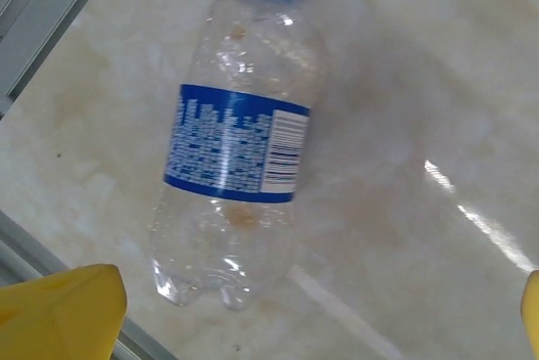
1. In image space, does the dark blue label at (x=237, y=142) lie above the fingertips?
Yes.
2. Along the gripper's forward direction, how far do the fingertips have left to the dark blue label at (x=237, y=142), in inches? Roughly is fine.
3 in.
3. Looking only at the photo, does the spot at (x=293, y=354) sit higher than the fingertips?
No.
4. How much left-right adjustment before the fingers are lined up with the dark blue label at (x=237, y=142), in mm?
33 mm left.
